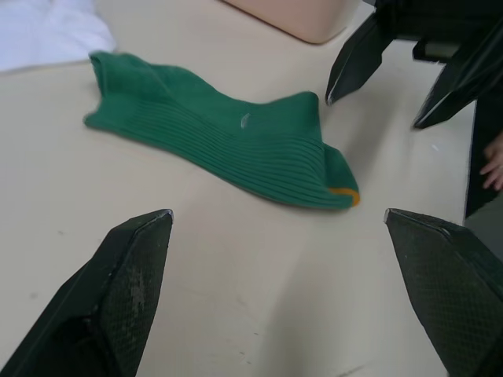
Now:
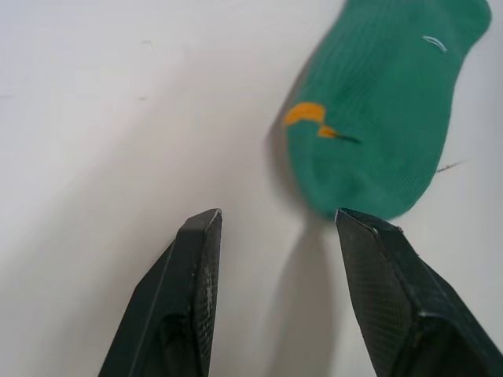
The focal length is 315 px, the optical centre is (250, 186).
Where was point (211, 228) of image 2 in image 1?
on the gripper
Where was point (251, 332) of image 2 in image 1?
out of view
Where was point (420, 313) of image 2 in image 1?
on the gripper
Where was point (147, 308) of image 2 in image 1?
on the gripper
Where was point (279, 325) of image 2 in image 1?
out of view
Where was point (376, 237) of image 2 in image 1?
on the gripper
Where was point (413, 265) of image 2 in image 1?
on the gripper
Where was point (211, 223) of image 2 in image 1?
on the gripper
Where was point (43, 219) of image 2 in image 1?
out of view
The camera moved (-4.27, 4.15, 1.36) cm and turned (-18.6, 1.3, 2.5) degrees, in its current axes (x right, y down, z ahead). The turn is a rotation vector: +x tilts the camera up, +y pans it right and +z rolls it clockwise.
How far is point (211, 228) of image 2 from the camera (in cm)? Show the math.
Match in image 1: it moves with the camera, so can't triangulate
Estimated depth ≈ 8.2 cm
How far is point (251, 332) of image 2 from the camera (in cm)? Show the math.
Match in image 1: out of view, so can't triangulate
Estimated depth ≈ 9.3 cm
